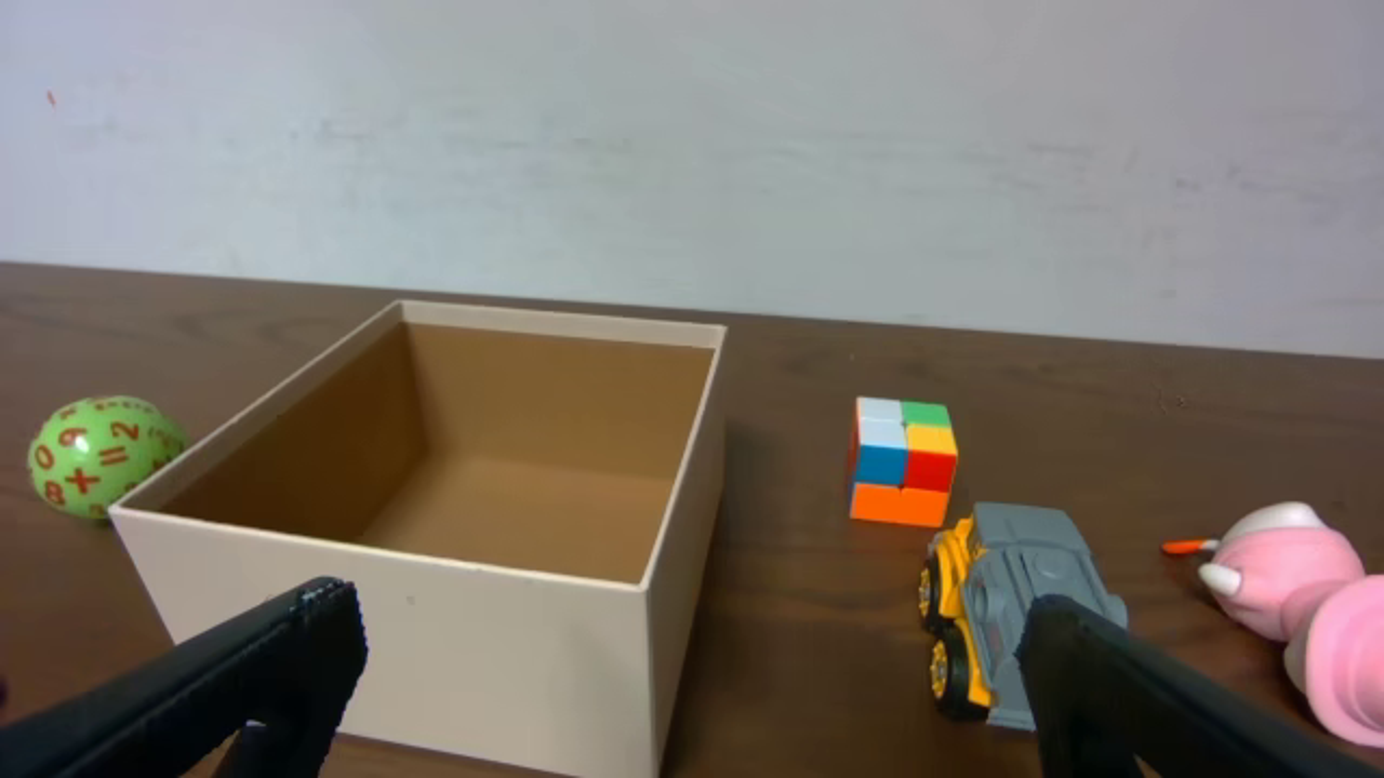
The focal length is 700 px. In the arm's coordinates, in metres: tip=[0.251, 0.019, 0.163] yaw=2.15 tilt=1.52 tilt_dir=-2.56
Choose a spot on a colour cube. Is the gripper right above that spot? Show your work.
Colour cube: at (905, 459)
Going straight down, the gripper lands: below the picture
Error right in the picture ~ 0.104 m
Error up in the picture ~ 0.232 m
Picture right, in the arm's axes = (cos(yaw), sin(yaw)) = (cos(2.15), sin(2.15)) = (-0.547, 0.837)
Picture up, in the arm's axes = (-sin(yaw), cos(yaw)) = (-0.837, -0.547)
Move = error right * picture right + error up * picture up = 0.104 * (-0.547, 0.837) + 0.232 * (-0.837, -0.547) = (-0.251, -0.040) m
Target = tip + move = (0.251, 0.019) + (-0.251, -0.040) = (0.000, -0.021) m
Distance to move = sqrt((-0.251)**2 + (-0.040)**2) = 0.254 m
Lined up (within 0.02 m)? 0.254 >= 0.02, so no
